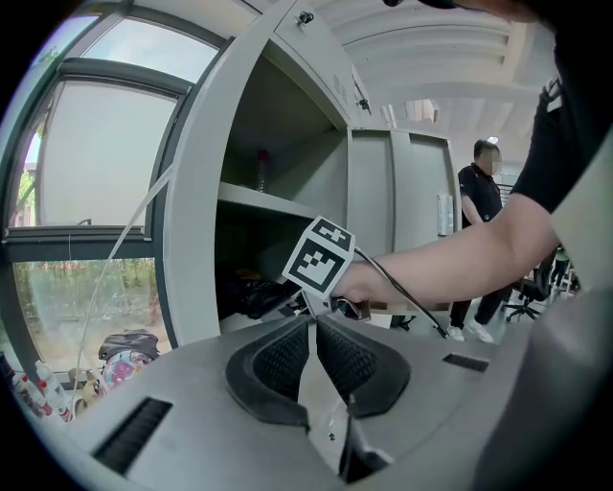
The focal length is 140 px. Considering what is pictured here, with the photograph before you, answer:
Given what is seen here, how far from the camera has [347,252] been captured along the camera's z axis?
0.16 m

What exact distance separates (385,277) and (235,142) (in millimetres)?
523

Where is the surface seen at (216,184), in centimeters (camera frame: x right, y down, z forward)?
(-6.5, -4.3, 8.8)

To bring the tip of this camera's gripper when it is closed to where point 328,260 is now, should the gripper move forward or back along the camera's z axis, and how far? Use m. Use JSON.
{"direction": "forward", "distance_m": 0.053}

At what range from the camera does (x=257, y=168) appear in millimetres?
448

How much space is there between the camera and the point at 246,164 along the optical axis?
1.502 ft

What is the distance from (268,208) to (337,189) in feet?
0.63

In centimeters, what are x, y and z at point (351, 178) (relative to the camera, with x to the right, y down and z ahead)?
(9.0, -13.8, 28.1)

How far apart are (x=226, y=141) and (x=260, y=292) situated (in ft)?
0.73

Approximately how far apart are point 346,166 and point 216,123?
11.47 inches

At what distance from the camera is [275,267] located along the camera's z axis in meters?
0.45

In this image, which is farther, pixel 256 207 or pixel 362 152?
pixel 362 152

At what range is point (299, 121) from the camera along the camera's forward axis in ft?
0.90

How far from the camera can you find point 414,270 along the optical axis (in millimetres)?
165

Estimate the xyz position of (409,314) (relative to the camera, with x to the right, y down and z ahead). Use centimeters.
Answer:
(21.3, 14.6, 25.2)

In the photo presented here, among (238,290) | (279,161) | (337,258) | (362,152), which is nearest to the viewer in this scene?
(337,258)

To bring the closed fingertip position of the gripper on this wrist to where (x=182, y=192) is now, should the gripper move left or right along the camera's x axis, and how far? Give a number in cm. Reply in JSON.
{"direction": "left", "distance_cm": 8.7}

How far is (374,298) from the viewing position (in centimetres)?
19.5

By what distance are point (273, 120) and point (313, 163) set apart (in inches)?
5.84

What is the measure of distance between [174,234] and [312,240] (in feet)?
0.42

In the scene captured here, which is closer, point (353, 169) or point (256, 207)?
point (256, 207)

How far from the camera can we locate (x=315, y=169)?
357mm

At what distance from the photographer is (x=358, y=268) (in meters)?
0.19

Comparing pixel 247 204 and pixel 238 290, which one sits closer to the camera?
pixel 247 204

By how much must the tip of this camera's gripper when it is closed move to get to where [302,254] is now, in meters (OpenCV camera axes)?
(-0.015, -0.042, 0.059)

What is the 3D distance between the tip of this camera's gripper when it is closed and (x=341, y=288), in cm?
9.5

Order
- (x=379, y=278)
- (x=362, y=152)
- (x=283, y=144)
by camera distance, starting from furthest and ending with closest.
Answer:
1. (x=283, y=144)
2. (x=362, y=152)
3. (x=379, y=278)
